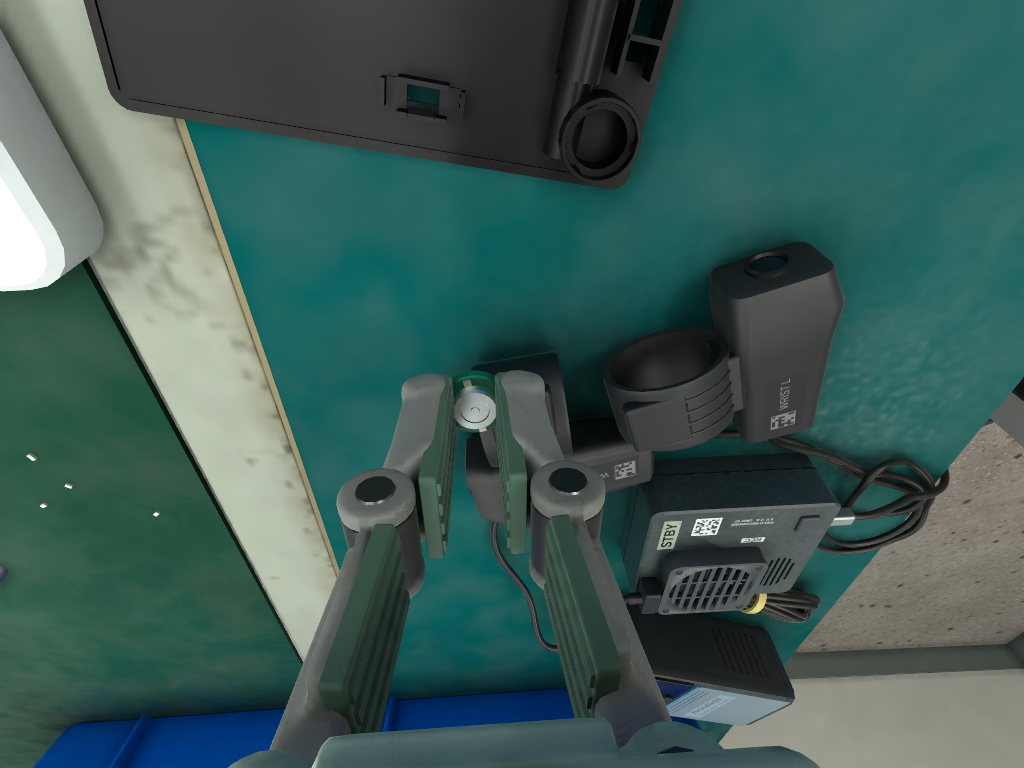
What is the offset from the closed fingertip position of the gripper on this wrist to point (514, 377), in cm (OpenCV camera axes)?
(1.0, -1.6, 0.1)

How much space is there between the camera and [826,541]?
0.306 meters

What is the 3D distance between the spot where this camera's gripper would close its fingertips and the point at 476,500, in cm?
9.8

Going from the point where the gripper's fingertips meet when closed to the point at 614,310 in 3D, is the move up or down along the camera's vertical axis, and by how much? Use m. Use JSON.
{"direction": "up", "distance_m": 0.043}

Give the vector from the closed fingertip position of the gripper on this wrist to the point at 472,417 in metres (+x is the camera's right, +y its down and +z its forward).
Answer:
(-0.002, -0.005, 0.012)

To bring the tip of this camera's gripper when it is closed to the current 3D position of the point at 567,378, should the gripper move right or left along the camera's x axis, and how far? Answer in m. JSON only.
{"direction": "right", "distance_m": 0.033}

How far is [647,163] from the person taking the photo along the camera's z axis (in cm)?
16.3

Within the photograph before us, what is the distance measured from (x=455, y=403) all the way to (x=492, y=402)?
0.010 m

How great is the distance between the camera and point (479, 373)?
145 mm

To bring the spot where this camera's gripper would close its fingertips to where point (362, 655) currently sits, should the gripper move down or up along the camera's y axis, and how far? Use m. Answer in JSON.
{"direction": "down", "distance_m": 0.025}

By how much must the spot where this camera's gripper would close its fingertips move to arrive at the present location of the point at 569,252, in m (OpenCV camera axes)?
(0.030, -0.061, 0.046)

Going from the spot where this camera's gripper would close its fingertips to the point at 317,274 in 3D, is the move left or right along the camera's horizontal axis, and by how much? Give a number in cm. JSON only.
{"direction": "left", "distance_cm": 6.0}

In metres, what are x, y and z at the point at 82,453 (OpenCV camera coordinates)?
(-0.195, 0.032, 0.231)

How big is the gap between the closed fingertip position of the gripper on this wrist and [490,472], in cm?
8.0

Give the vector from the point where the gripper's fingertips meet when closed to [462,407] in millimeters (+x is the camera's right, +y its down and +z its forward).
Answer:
(-4, -8, 10)

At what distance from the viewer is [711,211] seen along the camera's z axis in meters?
0.174

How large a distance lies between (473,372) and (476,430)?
0.062ft

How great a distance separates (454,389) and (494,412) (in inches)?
0.52

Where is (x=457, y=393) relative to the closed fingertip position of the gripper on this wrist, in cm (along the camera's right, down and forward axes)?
(-0.6, -1.2, 1.0)

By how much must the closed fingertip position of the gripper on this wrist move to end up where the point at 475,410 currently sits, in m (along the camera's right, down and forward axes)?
(-0.001, -0.007, 0.010)
